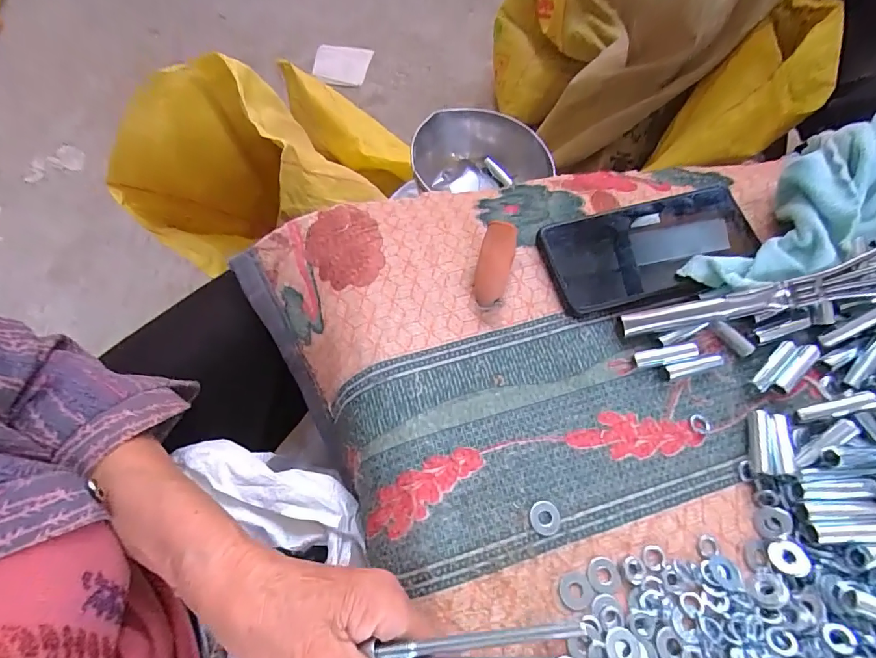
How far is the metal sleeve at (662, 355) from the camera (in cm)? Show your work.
Opposite edges: (634, 361), (699, 350)
True size ≈ 4.5 cm
Apparent size = √((699 - 634)² + (361 - 350)²) = 66 px
Focal length ≈ 450 px
Depth = focal length · true size / apparent size = 450 · 4.5 / 66 = 30.7 cm
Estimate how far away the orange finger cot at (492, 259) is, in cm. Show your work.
Opposite edges: (505, 222), (483, 308)
True size ≈ 6.5 cm
Apparent size = √((505 - 483)² + (308 - 222)²) = 89 px
Depth = focal length · true size / apparent size = 450 · 6.5 / 89 = 32.9 cm
